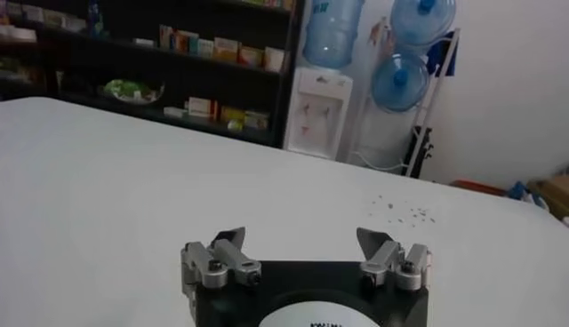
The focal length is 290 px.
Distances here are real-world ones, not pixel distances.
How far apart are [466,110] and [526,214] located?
140.4 cm

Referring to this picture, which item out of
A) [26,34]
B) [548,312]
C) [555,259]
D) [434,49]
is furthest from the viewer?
[26,34]

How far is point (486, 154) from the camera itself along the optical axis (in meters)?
1.823

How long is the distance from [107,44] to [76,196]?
1.932 metres

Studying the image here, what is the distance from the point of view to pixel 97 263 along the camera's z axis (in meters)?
0.294

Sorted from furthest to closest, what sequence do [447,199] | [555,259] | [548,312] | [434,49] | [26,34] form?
1. [26,34]
2. [434,49]
3. [447,199]
4. [555,259]
5. [548,312]

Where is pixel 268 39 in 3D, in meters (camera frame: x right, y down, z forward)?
(-0.120, -0.756, 1.756)

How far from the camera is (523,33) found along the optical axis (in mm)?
1555

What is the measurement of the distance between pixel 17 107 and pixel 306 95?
112.2 centimetres

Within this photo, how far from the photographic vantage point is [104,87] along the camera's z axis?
182.8 cm

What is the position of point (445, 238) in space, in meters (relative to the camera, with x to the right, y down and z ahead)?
(0.240, 0.112, 0.439)

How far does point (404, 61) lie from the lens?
4.585ft

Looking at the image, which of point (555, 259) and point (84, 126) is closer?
point (555, 259)

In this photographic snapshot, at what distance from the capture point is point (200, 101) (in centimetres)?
185.6

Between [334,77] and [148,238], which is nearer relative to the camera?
[148,238]

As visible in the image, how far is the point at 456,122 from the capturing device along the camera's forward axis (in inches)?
70.02

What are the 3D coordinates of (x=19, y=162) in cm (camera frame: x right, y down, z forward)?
(-41.0, -0.4, 44.1)

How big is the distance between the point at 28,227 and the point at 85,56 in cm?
208.8

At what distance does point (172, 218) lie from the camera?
38.0 centimetres

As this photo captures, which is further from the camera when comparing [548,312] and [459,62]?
[459,62]

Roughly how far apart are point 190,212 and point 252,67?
4.485 feet

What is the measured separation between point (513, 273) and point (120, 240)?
0.500 meters

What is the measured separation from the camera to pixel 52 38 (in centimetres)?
184.5
